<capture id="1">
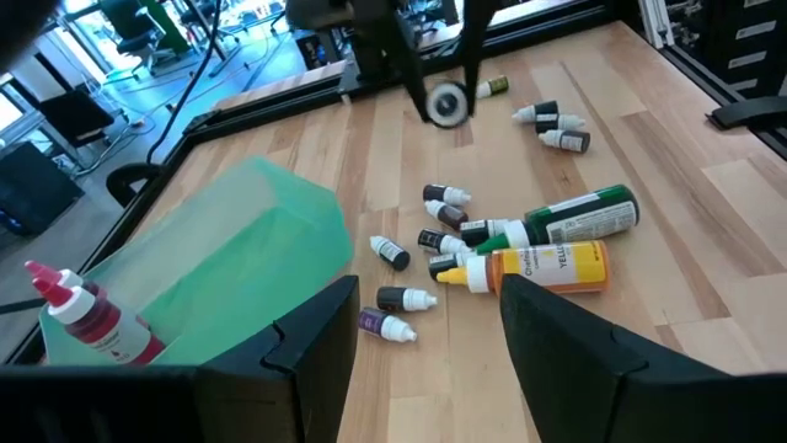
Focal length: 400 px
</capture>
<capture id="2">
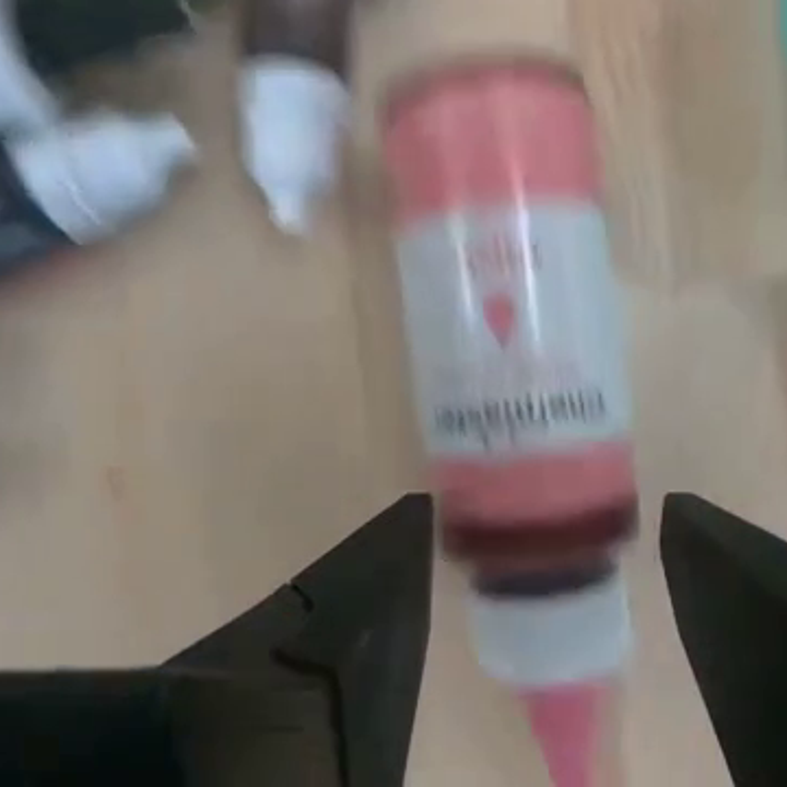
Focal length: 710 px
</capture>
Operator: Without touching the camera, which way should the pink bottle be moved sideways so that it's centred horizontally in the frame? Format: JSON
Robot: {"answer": "left"}
